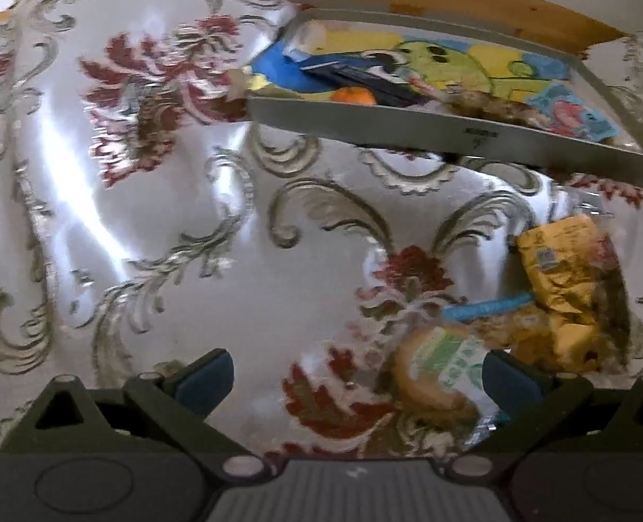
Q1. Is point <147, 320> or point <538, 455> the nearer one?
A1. point <538, 455>

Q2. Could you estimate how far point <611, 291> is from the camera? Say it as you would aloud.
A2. twenty centimetres

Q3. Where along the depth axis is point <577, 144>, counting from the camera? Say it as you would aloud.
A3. twenty-four centimetres

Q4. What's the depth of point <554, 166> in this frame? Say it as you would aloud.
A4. twenty-six centimetres

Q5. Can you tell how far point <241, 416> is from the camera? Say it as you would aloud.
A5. seventeen centimetres

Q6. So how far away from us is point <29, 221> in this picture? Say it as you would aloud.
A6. eighteen centimetres

